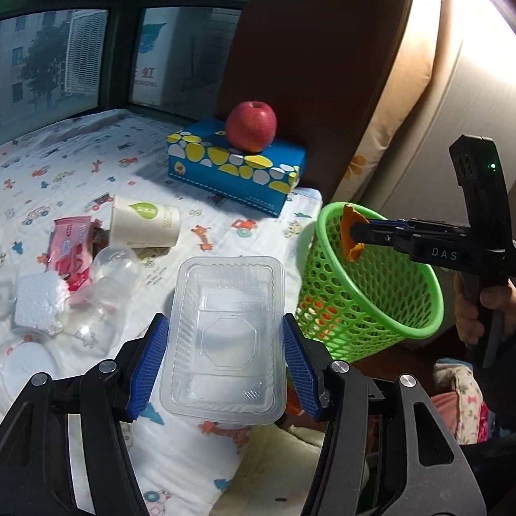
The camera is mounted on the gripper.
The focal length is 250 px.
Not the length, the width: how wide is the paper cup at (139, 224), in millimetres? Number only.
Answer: 55
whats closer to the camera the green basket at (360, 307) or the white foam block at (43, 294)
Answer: white foam block
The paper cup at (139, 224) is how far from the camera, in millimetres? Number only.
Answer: 262
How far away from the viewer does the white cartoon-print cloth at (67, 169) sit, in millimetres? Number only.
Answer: 403
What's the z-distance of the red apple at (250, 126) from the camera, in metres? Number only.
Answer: 0.325
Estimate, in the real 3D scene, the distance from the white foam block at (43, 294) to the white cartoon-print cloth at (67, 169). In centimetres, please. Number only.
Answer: 32.9
